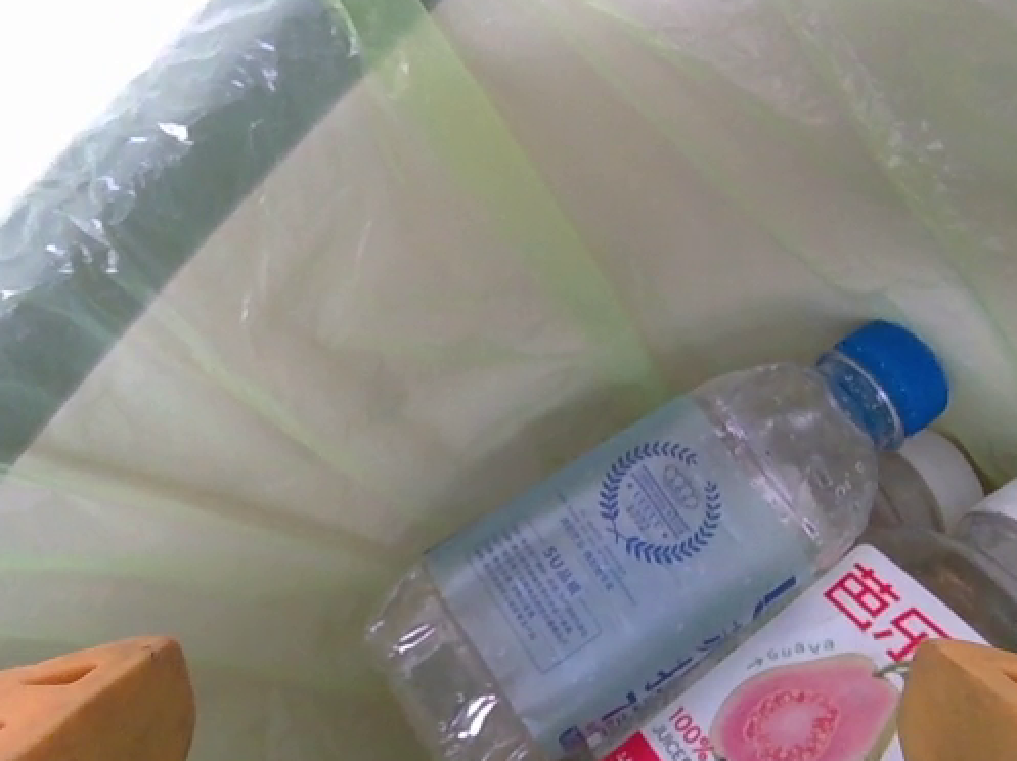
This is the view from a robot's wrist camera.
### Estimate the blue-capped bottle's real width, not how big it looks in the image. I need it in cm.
5.4

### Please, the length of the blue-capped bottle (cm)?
15.7

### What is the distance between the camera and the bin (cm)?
16.0

